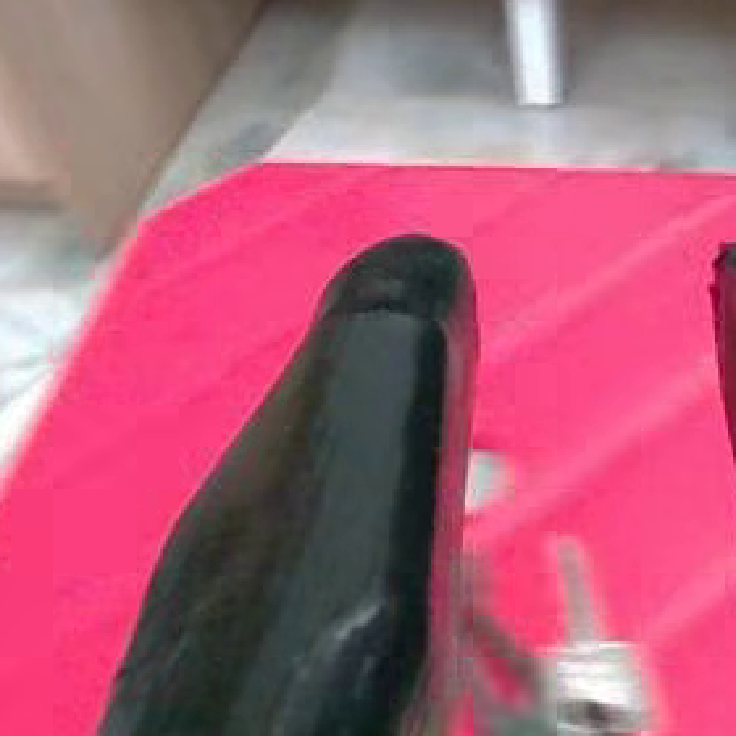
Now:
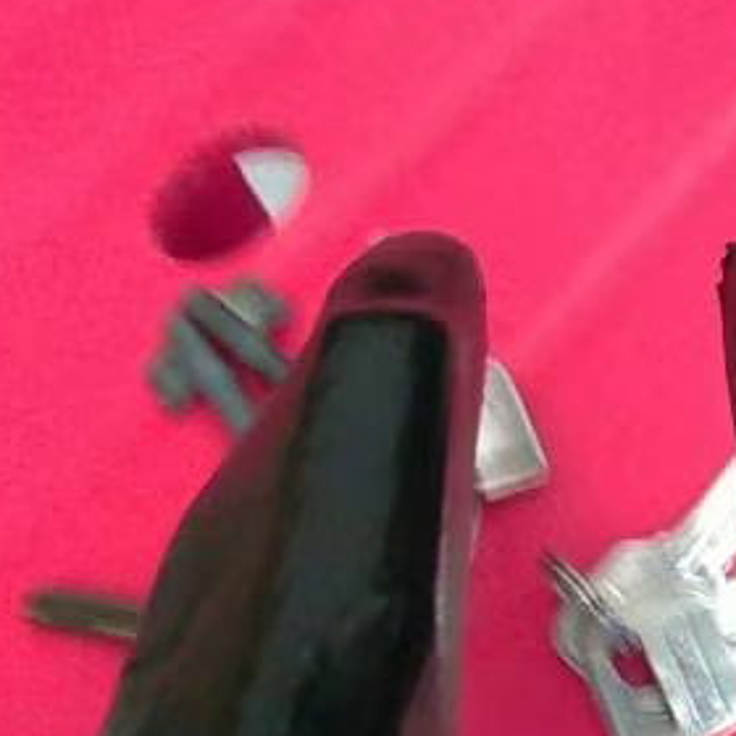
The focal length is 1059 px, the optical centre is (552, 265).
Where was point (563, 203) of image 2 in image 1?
[692, 537]
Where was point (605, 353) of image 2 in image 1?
[711, 654]
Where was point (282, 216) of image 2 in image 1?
[492, 502]
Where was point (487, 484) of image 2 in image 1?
[626, 733]
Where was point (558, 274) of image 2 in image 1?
[683, 589]
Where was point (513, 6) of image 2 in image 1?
[669, 381]
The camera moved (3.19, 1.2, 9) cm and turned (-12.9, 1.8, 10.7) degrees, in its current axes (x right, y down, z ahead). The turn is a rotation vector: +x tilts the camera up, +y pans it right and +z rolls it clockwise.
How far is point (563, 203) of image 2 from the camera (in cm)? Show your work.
Match in image 1: (692, 537)
Lens distortion: small
Corrected for the turn = (692, 537) rotated by (12.9, -1.8, -10.7) degrees = (679, 267)
Parallax in x = 679 − 563 = 116 px
Pixels from centre = 679 − 552 = 127 px
Depth = (focal length × move right − pixels from centre × move ahead) ÷ parallax = (1059 × 3.19 − 127 × 9) ÷ 116 = (3378.21 − 1143) ÷ 116 = 2235.21 ÷ 116 = 19.3 cm
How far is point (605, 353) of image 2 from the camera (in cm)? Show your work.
Match in image 1: (711, 654)
Lens distortion: small
Corrected for the turn = (711, 654) rotated by (12.9, -1.8, -10.7) degrees = (714, 370)
Parallax in x = 714 − 605 = 109 px
Pixels from centre = 714 − 552 = 162 px
Depth = (focal length × move right − pixels from centre × move ahead) ÷ parallax = (1059 × 3.19 − 162 × 9) ÷ 109 = (3378.21 − 1458) ÷ 109 = 1920.21 ÷ 109 = 17.6 cm
